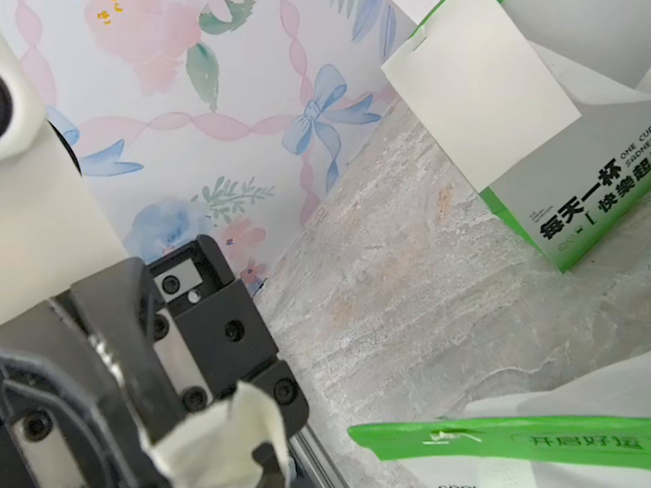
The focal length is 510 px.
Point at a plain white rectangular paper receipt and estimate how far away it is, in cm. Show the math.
Location: (473, 82)
Edges: (427, 21), (529, 154)
Span in the image = sqrt((529 - 427)^2 + (154 - 21)^2) = 168 px
Real span: about 12.5 cm
Distance from the camera = focal length * real span / span in the image = 510 * 12.5 / 168 = 37.9 cm
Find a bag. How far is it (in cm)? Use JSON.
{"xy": [549, 72], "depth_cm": 37.2}
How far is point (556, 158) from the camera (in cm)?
42.7
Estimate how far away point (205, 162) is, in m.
0.75
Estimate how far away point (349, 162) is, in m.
0.88
